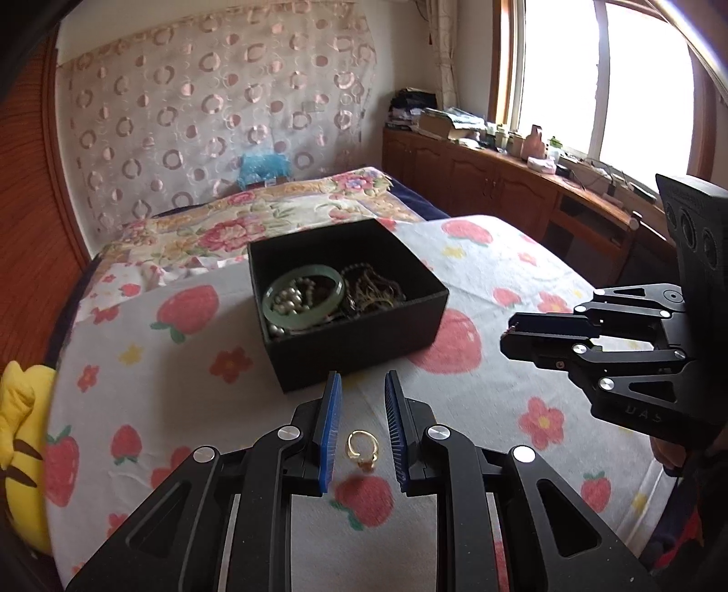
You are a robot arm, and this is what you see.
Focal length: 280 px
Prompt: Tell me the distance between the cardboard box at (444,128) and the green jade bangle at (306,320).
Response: 1.752 m.

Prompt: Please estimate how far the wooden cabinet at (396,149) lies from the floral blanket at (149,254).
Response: 1.835 m.

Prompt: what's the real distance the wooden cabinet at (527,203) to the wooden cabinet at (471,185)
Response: 0.395 m.

